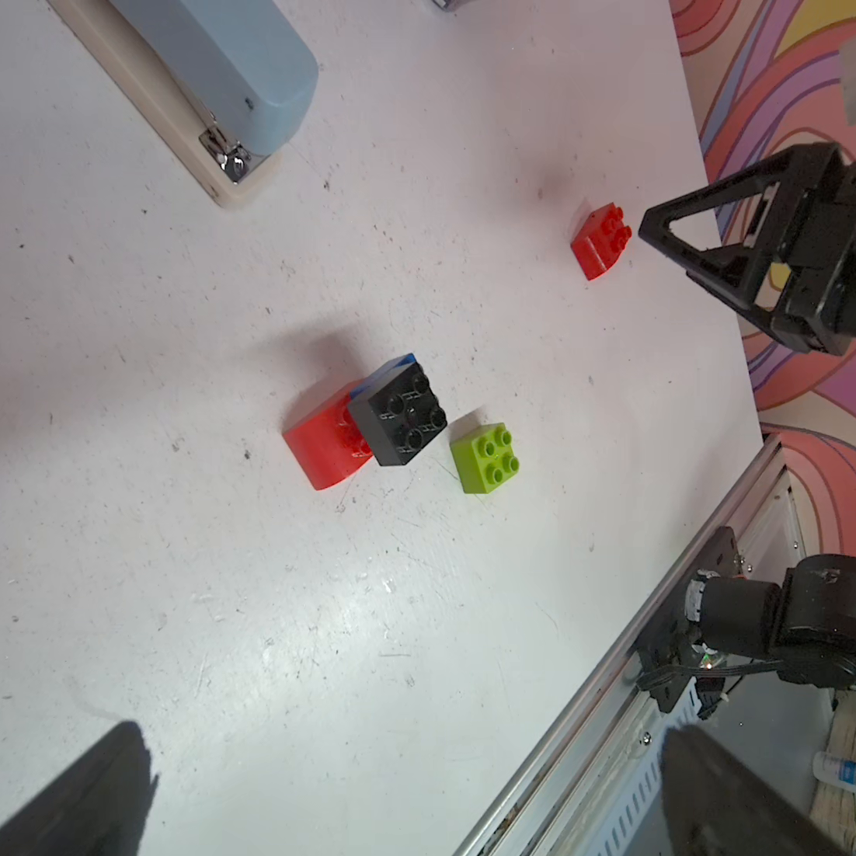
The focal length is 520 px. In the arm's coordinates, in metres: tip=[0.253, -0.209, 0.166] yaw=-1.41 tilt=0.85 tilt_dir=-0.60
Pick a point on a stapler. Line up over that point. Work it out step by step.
Stapler: pixel (212, 66)
Spot straight below the gripper: (169, 624)
Error right in the picture ~ -0.008 m (measured in the arm's xy plane; from this camera angle, the point appears right of the landing spot)
Error up in the picture ~ 0.189 m
Picture right, in the arm's axes = (cos(yaw), sin(yaw)) = (cos(-1.41), sin(-1.41)) = (0.160, -0.987)
Picture up, in the arm's axes = (-sin(yaw), cos(yaw)) = (0.987, 0.160)
Move = error right * picture right + error up * picture up = -0.008 * (0.160, -0.987) + 0.189 * (0.987, 0.160) = (0.185, 0.038) m
Goal = tip + move = (0.253, -0.209) + (0.185, 0.038) = (0.438, -0.171) m
Distance to move = sqrt(0.185**2 + 0.038**2) = 0.189 m
Already lined up (within 0.02 m)? 0.189 >= 0.02, so no
